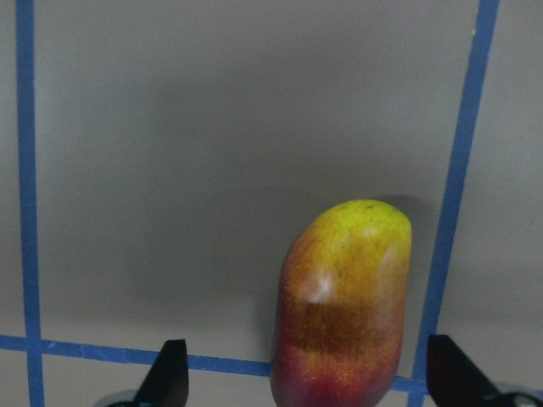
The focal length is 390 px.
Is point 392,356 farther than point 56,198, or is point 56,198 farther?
point 56,198

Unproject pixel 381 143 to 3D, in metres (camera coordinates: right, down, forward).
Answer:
(0.058, -0.033, 0.211)

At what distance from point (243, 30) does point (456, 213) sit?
0.151 m

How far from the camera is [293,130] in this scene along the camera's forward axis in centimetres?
21.2

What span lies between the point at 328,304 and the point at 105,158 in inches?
5.74

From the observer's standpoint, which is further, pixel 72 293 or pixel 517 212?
pixel 72 293

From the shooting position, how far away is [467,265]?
0.222 m

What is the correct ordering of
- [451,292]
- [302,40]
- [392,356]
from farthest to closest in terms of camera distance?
[451,292] > [302,40] > [392,356]

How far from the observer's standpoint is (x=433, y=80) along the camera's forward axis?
8.03 inches

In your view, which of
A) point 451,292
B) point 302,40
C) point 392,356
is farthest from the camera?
point 451,292

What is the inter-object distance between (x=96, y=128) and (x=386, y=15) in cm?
16.6

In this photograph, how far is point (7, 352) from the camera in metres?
0.248

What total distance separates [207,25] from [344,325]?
164 millimetres

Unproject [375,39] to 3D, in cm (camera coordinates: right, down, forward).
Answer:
(5.2, -8.5, 20.2)

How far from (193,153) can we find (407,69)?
12.2 centimetres

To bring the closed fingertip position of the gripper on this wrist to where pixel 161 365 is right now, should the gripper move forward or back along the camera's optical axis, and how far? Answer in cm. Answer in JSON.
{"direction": "back", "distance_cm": 3.4}

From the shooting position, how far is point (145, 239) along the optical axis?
0.229m

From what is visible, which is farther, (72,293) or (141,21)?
(72,293)

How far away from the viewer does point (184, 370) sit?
14.2 cm

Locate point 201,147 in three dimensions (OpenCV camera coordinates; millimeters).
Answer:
(-40, -32, 217)

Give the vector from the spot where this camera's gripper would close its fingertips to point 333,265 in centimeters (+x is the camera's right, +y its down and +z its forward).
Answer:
(1.4, -3.0, 1.6)

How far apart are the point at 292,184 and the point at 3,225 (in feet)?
0.564

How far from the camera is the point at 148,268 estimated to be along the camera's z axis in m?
0.232

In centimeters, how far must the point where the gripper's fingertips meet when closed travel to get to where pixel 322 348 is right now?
2.0

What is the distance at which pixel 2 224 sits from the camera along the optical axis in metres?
0.232

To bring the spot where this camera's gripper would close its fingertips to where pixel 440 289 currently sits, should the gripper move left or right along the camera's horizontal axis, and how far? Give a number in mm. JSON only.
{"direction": "right", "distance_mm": 83}

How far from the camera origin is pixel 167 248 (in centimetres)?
22.9
